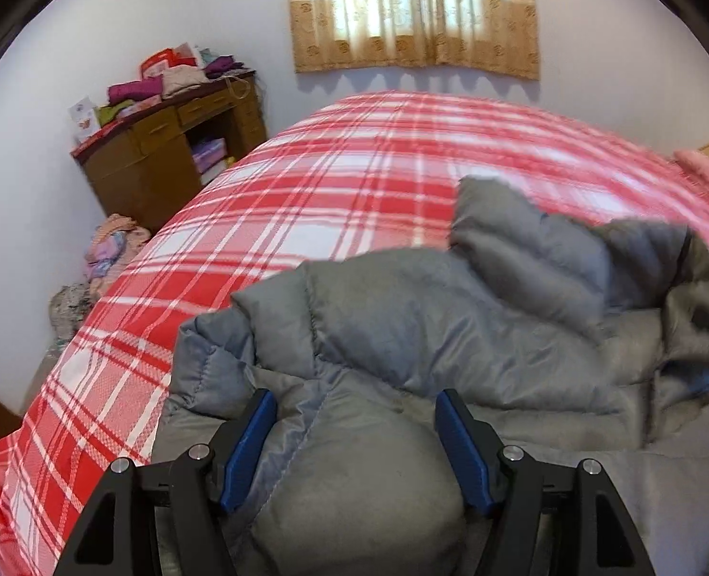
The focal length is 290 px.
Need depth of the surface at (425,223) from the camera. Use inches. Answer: Close to 8.7 inches.
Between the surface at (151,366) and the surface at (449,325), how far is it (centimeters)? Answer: Approximately 17.1 centimeters.
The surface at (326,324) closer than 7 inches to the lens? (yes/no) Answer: Yes.
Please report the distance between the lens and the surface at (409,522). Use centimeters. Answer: It's roughly 6.2 centimeters from the lens.
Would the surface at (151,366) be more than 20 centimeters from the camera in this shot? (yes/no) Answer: No.
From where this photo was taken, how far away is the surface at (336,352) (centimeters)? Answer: It's 11.6 centimeters away.
